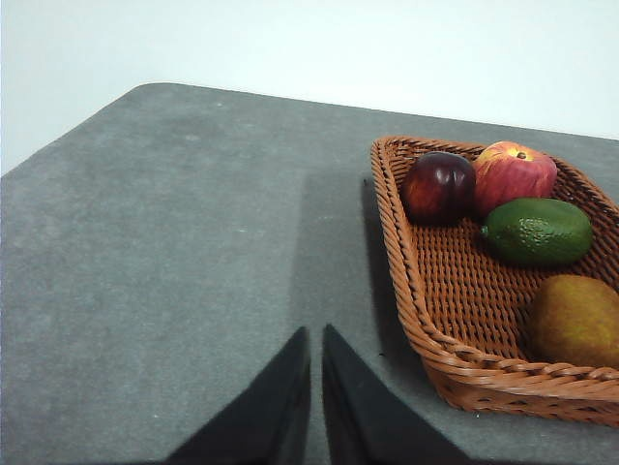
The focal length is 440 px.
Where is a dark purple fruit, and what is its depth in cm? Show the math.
Position in the image: (438, 186)
Edge pixels: (437, 151), (437, 225)
Apparent size = 225 - 151 = 74 px
True size: about 6.4 cm
Distance from the camera = focal length * true size / apparent size = 440 * 6.4 / 74 = 38.1 cm
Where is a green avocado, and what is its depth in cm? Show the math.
Position in the image: (538, 231)
Edge pixels: (534, 265), (538, 198)
Apparent size = sqrt((538 - 534)^2 + (265 - 198)^2) = 67 px
True size: about 5.3 cm
Distance from the camera = focal length * true size / apparent size = 440 * 5.3 / 67 = 34.8 cm
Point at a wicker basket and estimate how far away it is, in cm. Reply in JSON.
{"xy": [427, 335], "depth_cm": 20.8}
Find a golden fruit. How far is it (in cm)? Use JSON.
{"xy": [574, 319], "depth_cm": 24.7}
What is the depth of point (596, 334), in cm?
23.7
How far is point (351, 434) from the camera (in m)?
0.077
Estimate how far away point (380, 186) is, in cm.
34.7
